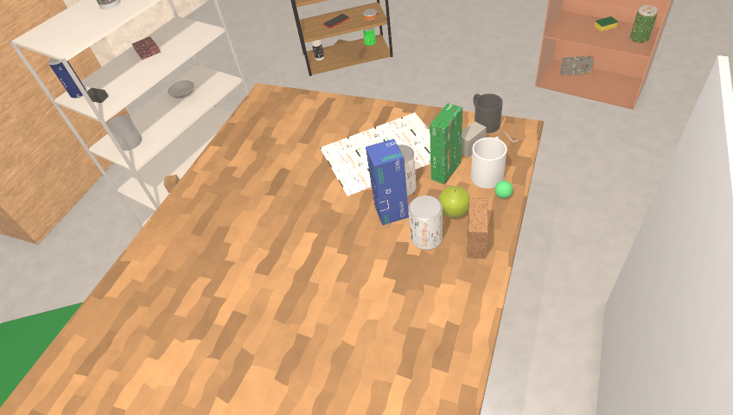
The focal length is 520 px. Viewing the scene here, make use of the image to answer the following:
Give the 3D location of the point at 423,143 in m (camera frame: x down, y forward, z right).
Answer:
(-0.176, 1.411, 0.157)

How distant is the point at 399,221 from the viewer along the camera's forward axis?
123.9 cm

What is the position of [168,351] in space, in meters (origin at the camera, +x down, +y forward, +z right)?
(0.301, 1.080, -0.413)

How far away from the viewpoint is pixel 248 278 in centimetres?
118.0

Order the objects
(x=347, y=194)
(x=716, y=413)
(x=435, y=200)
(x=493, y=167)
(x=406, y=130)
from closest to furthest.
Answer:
(x=716, y=413), (x=435, y=200), (x=493, y=167), (x=347, y=194), (x=406, y=130)

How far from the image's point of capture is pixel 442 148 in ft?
3.98

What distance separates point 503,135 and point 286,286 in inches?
27.78

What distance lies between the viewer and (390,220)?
1.23m

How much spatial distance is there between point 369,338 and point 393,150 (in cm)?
39.6

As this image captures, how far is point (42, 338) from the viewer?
5.222ft

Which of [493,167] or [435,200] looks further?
[493,167]

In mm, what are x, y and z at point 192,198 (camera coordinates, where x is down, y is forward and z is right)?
(-24, 1373, -463)

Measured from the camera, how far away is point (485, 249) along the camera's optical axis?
111.5cm

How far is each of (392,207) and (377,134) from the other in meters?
0.33

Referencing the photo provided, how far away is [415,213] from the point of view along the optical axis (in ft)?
3.63

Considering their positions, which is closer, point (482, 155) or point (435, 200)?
point (435, 200)

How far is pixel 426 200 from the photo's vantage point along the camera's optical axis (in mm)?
1128

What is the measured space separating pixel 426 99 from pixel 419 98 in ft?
0.13

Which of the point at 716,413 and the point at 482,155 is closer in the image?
the point at 716,413

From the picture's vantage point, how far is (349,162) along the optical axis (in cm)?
139.5

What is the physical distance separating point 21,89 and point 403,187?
2.00 meters

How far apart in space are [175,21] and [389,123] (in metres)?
1.04

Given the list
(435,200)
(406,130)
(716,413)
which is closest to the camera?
(716,413)
